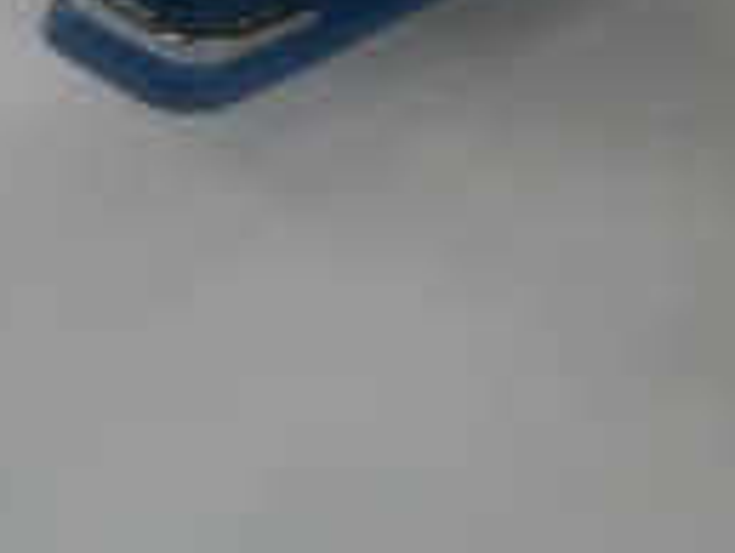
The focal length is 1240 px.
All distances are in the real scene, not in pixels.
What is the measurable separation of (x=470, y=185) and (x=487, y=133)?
2.5 cm

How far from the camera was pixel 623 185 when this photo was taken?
11.86 inches

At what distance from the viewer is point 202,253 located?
0.816 feet

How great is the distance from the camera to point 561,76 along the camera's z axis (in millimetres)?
339

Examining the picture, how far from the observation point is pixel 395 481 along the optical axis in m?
0.21

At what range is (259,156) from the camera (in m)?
0.28

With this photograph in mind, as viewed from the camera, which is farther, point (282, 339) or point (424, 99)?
point (424, 99)

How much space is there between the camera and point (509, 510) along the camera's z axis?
0.21 metres

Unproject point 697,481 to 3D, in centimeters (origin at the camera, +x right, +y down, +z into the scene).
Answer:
(5.7, 3.5, 22.8)

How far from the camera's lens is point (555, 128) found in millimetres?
316

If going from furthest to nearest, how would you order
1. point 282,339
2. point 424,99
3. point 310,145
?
point 424,99 > point 310,145 > point 282,339

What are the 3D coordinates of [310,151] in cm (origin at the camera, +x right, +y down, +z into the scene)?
(-1.4, -2.9, 28.5)

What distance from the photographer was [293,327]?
23.6cm

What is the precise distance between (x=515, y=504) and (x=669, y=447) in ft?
0.12

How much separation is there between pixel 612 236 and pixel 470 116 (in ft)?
0.17

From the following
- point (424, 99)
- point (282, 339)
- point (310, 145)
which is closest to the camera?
point (282, 339)

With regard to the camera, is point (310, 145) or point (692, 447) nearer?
point (692, 447)

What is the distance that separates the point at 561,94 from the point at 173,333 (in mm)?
147

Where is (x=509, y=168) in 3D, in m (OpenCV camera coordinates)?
(0.033, -0.026, 0.297)

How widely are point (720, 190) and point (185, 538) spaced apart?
6.78 inches

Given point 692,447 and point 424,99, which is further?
point 424,99

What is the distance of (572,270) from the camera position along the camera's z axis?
0.887 ft

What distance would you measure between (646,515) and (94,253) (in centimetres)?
11.2
